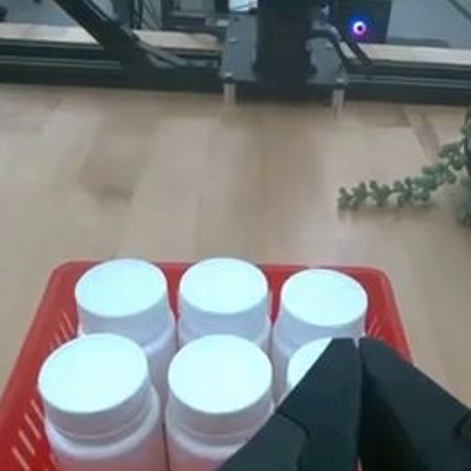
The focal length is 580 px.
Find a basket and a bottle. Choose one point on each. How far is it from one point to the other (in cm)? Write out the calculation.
Basket: at (13, 455), depth ≈ 19.2 cm
Bottle: at (97, 391), depth ≈ 19.4 cm
Gap in the image plane ≈ 3.5 cm
Depth gap = 19.4 − 19.2 = 0.2 cm
Straight-line distance = √(gap in the image plane² + depth gap²) = √(3.5² + 0.2²) = 3.5 cm
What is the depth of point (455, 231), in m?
0.42
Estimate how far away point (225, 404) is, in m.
0.20
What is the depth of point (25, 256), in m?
0.36
